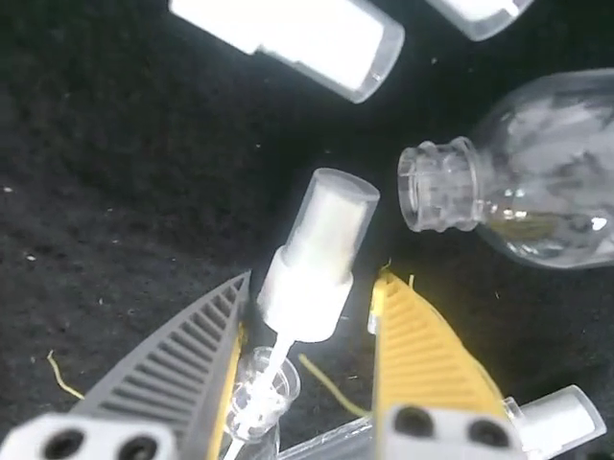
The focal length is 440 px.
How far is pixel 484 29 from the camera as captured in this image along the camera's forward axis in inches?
3.59

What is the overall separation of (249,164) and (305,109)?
2.1cm

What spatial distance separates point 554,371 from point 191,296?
0.13m

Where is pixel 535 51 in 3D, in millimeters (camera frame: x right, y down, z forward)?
(58, -42, 105)

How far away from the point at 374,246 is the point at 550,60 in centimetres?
6.5

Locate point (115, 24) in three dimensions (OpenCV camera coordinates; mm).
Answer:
(-43, -47, 103)

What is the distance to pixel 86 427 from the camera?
7.2 centimetres

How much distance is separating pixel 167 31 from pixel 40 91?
0.122ft

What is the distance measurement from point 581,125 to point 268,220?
7.9 cm

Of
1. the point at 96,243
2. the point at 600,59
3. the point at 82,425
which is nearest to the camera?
the point at 82,425

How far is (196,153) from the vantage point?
0.12 meters

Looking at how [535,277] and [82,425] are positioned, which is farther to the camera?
[535,277]

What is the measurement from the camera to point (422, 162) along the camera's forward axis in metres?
0.09

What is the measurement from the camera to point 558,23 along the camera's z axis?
0.10 meters

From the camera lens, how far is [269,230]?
0.422 ft

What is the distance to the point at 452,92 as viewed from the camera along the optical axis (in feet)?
0.36

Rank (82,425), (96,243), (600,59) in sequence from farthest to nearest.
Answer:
1. (96,243)
2. (600,59)
3. (82,425)

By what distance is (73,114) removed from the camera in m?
0.11

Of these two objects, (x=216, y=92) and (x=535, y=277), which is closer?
(x=216, y=92)

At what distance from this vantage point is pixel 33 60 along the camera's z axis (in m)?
0.11

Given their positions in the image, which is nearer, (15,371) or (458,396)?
(458,396)

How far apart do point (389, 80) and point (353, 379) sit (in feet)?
0.34

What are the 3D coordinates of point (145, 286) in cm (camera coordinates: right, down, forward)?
(-4.8, 2.0, 13.8)
